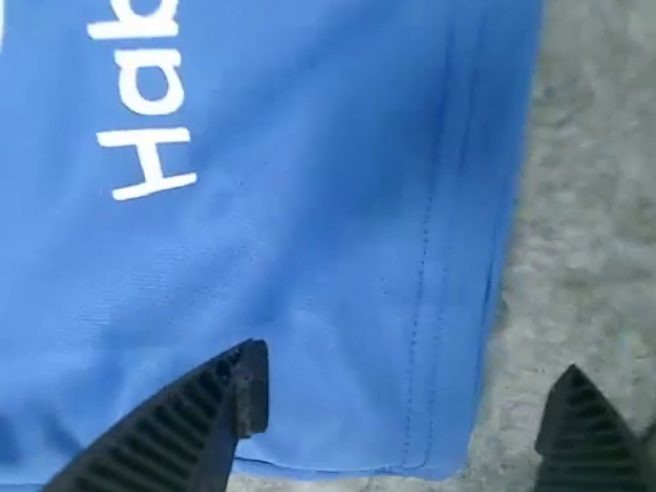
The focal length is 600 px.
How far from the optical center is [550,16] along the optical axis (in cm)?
14.2

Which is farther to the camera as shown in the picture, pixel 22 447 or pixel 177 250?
pixel 22 447

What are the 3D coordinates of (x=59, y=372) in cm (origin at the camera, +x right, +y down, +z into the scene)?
(-7.9, 3.7, 17.5)

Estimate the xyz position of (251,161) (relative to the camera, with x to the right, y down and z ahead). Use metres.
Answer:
(-0.019, -0.022, 0.154)

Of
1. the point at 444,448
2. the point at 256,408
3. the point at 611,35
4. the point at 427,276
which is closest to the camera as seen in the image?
the point at 256,408

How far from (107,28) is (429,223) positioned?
0.09 m

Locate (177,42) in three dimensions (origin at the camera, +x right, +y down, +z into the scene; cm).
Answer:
(-3.5, -4.8, 14.3)

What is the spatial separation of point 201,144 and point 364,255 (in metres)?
0.05

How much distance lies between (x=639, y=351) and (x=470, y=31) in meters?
0.10

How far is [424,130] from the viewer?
15.1cm

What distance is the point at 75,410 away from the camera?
181 mm

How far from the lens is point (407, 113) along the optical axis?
14.9 centimetres

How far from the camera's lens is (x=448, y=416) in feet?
0.60

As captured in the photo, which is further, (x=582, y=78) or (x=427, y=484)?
(x=427, y=484)

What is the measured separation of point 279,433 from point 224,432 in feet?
0.27

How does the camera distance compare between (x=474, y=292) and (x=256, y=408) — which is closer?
(x=256, y=408)

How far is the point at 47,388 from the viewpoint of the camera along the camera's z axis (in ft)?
0.58

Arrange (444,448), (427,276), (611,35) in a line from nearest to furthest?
(611,35) < (427,276) < (444,448)

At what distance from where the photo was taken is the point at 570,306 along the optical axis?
0.17 metres

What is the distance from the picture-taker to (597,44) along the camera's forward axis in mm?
144

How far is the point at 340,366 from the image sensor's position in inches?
6.97

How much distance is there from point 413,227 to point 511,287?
3.3 cm

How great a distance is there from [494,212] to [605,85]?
3.9 centimetres
